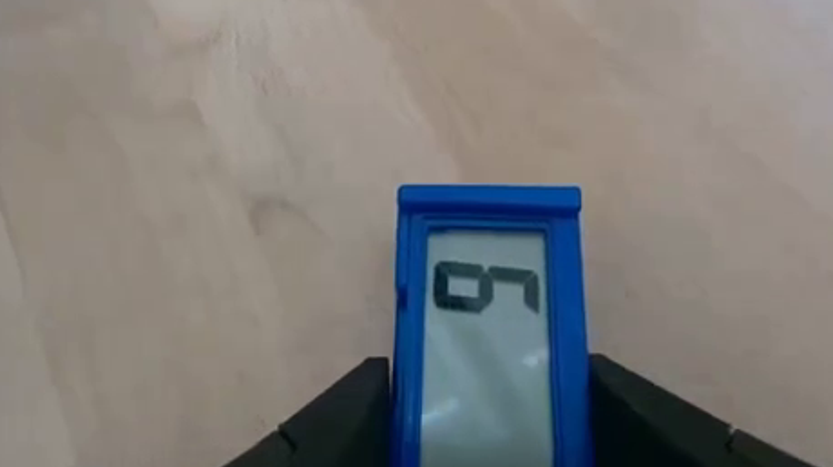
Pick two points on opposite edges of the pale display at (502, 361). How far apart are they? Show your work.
Physical size ≈ 2.1 cm
Endpoints: (424, 361), (549, 361)
Apparent size = 549 - 424 = 125 px
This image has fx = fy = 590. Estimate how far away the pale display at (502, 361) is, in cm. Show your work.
Depth = focal length · physical size / apparent size = 590 · 2.1 / 125 = 9.9 cm
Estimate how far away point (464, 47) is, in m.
0.155
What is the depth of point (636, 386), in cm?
8.9
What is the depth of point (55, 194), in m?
0.135
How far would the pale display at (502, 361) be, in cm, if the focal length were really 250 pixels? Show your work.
Depth = focal length · physical size / apparent size = 250 · 2.1 / 125 = 4.2 cm
